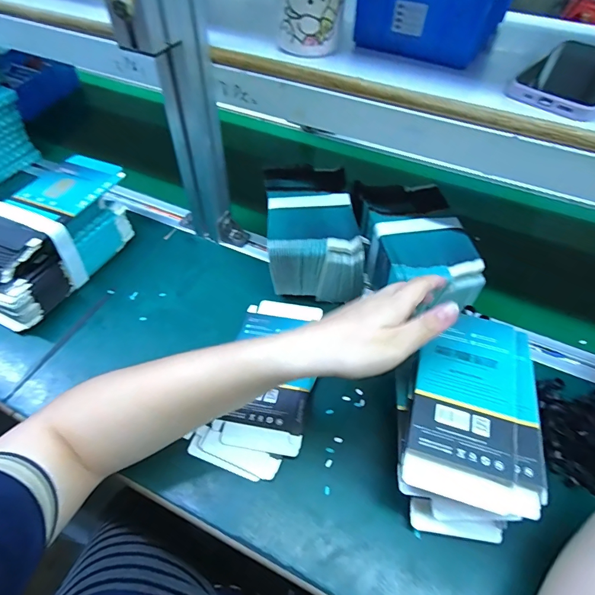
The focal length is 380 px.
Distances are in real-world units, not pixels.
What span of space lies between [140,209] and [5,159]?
0.271 m

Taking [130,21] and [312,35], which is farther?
[312,35]

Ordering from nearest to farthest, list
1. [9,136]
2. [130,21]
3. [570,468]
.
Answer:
[130,21]
[570,468]
[9,136]

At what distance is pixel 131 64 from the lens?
1.429 feet

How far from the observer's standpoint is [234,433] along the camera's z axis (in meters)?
0.373

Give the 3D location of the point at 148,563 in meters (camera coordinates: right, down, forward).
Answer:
(-0.203, 0.363, 0.522)

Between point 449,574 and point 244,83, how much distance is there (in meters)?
0.492

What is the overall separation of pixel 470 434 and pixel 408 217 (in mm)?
257

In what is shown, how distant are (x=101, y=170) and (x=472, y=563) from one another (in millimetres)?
581

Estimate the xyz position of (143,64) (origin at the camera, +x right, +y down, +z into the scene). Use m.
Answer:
(-0.178, -0.269, 0.443)

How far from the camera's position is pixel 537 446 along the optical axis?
30.3 cm

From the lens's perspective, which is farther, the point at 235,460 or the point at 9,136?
the point at 9,136

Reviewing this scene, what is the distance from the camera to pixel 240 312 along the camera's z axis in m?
0.460

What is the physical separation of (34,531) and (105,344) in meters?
0.220

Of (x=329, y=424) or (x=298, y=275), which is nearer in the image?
(x=329, y=424)

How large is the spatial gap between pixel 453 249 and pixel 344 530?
299mm

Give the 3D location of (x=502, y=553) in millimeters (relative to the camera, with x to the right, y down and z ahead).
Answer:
(170, 213, 319)

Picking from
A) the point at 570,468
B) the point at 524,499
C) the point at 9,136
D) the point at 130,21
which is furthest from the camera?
the point at 9,136

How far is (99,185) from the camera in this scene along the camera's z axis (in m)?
0.480

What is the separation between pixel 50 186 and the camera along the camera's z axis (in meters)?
0.474

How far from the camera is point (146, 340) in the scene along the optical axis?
1.458 feet

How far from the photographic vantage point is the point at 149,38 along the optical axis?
317 mm

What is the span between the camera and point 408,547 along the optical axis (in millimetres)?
327
